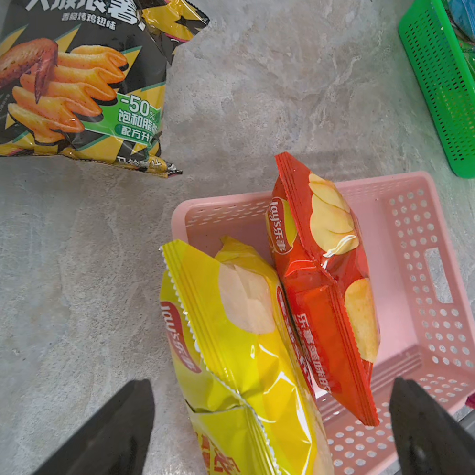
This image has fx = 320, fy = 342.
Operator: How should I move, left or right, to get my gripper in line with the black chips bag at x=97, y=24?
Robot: left
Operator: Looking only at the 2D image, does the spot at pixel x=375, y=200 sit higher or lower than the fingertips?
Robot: higher
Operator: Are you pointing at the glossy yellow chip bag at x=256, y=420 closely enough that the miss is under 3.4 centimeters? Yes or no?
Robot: no
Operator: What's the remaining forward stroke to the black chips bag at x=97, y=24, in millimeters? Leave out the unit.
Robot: 222
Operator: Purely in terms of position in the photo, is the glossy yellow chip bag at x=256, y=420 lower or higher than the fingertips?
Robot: lower
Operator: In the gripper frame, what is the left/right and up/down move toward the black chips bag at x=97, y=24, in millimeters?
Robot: 137 left and 95 up
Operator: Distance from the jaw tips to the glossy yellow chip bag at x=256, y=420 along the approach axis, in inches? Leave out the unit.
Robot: 1.2
